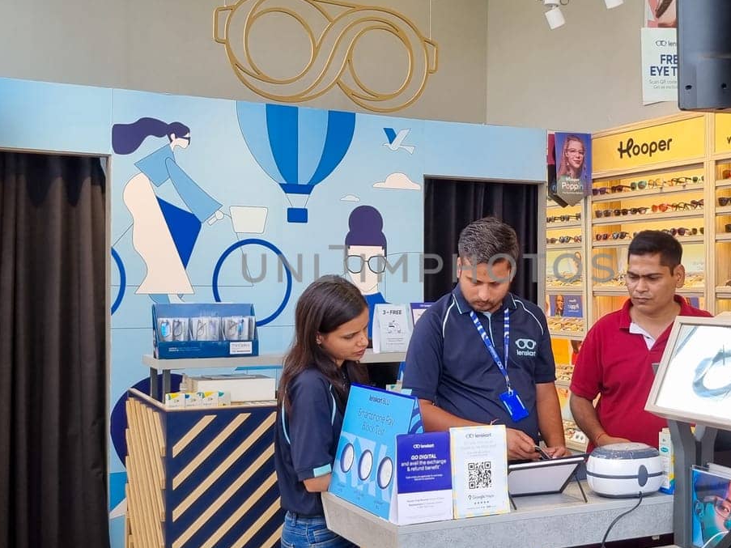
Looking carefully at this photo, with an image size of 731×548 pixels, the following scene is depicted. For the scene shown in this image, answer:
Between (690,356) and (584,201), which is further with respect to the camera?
(584,201)

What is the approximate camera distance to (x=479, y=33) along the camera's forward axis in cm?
886

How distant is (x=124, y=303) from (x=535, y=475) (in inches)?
136

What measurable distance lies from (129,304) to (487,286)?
279cm

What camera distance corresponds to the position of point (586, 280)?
22.5 feet

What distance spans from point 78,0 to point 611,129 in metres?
4.14

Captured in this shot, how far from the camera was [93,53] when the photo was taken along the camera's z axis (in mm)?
7177

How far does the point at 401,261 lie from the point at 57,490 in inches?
94.6

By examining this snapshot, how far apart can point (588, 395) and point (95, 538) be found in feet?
10.2

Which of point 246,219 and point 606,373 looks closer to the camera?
point 606,373

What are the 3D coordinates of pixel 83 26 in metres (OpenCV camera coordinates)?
(-2.14, -1.89, 7.12)

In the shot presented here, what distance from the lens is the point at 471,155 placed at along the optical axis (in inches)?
241

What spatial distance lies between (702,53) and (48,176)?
170 inches

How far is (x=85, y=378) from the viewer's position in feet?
17.2

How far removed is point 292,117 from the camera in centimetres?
556

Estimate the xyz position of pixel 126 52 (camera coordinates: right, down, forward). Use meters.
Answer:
(-1.86, -1.74, 7.30)

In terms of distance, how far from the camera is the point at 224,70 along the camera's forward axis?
7.63m

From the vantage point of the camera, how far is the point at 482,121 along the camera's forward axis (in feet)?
29.1

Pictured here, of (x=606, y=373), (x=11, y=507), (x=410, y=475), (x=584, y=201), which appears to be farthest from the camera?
(x=584, y=201)

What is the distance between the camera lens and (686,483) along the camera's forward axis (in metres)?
2.07

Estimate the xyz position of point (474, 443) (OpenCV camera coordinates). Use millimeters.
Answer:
(244, 377, 2024)

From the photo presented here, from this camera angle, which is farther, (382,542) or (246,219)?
(246,219)

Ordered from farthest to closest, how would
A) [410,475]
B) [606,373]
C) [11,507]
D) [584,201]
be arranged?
[584,201] > [11,507] > [606,373] > [410,475]
